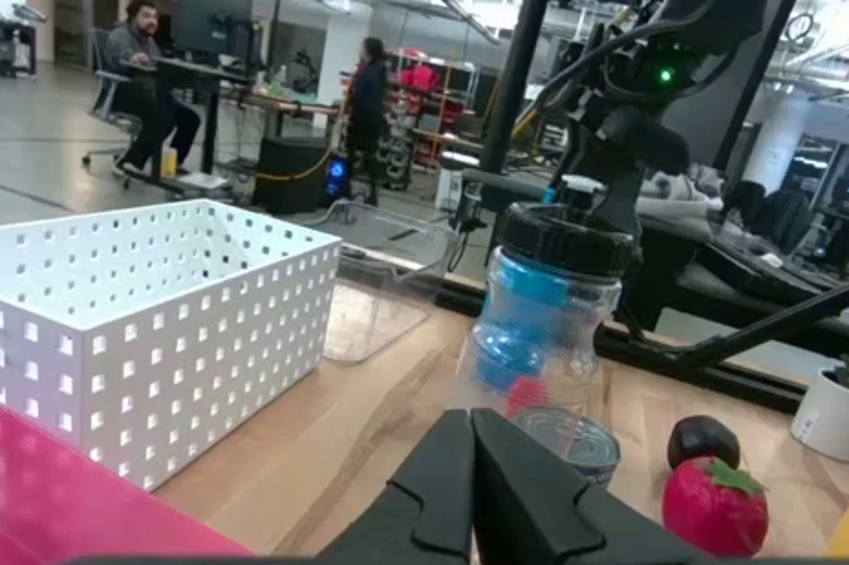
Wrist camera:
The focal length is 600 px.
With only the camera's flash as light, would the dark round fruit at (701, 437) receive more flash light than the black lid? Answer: no
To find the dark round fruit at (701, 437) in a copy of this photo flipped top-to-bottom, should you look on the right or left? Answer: right
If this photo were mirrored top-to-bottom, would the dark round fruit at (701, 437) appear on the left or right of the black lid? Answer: right
